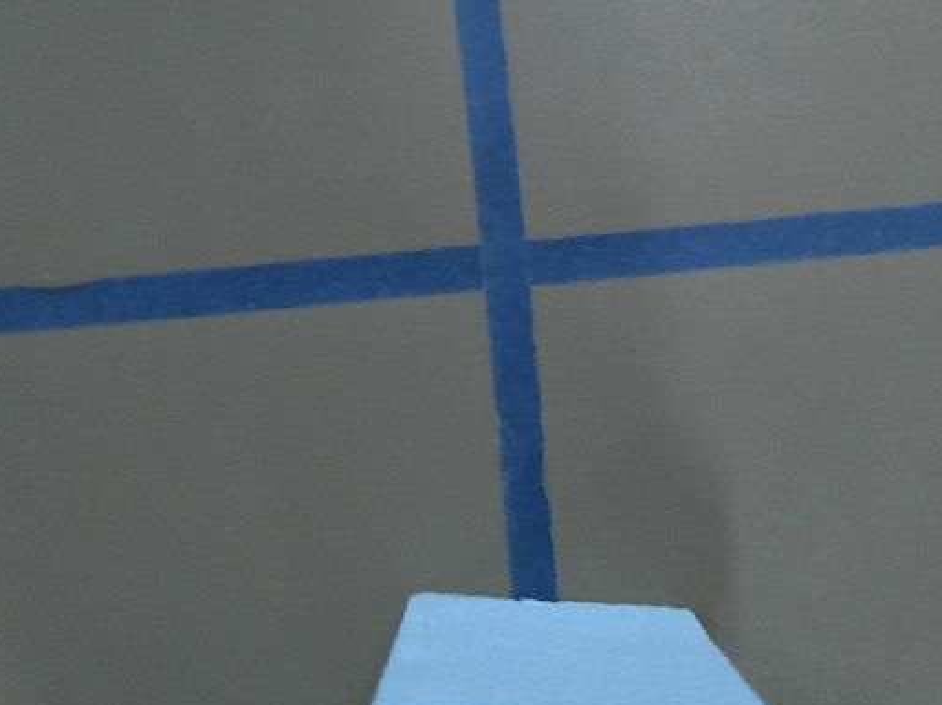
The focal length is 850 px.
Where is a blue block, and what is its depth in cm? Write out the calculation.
Pixel: (495, 685)
Endpoints: (380, 684), (746, 684)
Span in pixels = 746 - 380 = 366 px
True span ≈ 5.7 cm
Distance = focal length * true span / span in pixels = 850 * 5.7 / 366 = 13.2 cm
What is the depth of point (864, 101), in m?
0.186
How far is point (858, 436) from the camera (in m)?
0.184
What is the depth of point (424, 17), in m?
0.185
